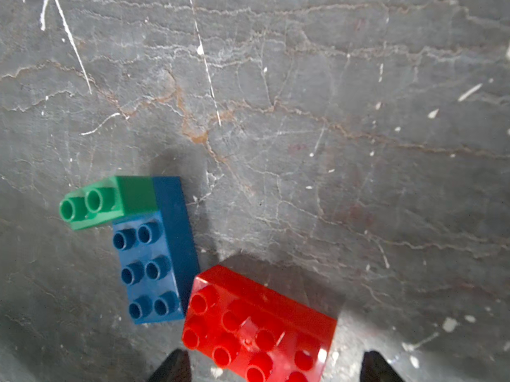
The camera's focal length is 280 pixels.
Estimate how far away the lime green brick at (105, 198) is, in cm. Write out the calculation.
Real size: about 1.5 cm
Opposite edges: (101, 180), (111, 220)
Size in the image = sqrt((111 - 101)^2 + (220 - 180)^2) = 41 px
Depth = focal length * real size / size in the image = 280 * 1.5 / 41 = 10.2 cm
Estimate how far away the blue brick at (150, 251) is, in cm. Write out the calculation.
Real size: about 3.6 cm
Opposite edges: (119, 259), (193, 242)
Size in the image = sqrt((193 - 119)^2 + (259 - 242)^2) = 76 px
Depth = focal length * real size / size in the image = 280 * 3.6 / 76 = 13.3 cm
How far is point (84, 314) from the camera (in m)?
0.172
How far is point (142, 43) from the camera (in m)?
0.142
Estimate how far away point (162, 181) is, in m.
0.130
